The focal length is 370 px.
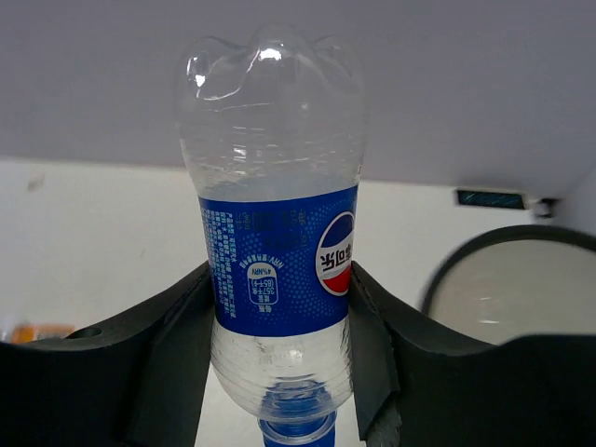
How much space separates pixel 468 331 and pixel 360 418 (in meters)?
0.183

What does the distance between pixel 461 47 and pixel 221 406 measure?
502 mm

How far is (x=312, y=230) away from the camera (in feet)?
0.359

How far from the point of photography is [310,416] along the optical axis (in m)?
0.127

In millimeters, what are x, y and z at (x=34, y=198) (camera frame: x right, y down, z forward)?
(-455, -52, 622)

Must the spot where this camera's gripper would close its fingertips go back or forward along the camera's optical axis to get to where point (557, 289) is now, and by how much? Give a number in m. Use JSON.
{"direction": "forward", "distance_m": 0.117}

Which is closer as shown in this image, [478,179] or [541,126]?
[541,126]

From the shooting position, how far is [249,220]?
0.352ft

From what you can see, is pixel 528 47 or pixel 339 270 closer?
pixel 339 270

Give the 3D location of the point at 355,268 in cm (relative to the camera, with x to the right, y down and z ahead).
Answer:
(2.1, 1.4, 13.3)

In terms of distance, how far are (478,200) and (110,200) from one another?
0.608m

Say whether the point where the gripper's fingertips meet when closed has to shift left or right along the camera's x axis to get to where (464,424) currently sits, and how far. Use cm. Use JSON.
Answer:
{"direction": "right", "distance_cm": 2.9}

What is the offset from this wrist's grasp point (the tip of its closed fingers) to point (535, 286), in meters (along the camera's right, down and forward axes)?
(0.183, 0.026, 0.119)

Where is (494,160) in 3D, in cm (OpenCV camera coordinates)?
(29.1, -10.2, 53.7)

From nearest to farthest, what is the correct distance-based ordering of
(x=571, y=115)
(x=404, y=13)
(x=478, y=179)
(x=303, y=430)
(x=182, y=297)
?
1. (x=182, y=297)
2. (x=303, y=430)
3. (x=404, y=13)
4. (x=571, y=115)
5. (x=478, y=179)

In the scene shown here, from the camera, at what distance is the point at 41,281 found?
53.8 cm

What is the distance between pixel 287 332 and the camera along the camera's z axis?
117 mm

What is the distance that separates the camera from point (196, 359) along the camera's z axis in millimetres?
112

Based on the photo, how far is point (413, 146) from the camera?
0.535m

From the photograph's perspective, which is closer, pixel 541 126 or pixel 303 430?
pixel 303 430

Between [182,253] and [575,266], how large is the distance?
478 mm

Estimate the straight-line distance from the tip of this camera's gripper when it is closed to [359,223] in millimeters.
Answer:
433

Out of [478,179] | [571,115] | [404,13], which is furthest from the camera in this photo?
[478,179]

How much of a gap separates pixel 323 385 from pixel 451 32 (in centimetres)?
40.8

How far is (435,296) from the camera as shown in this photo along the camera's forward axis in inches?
9.96

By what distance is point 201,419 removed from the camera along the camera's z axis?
433mm

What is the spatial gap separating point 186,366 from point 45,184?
688 mm
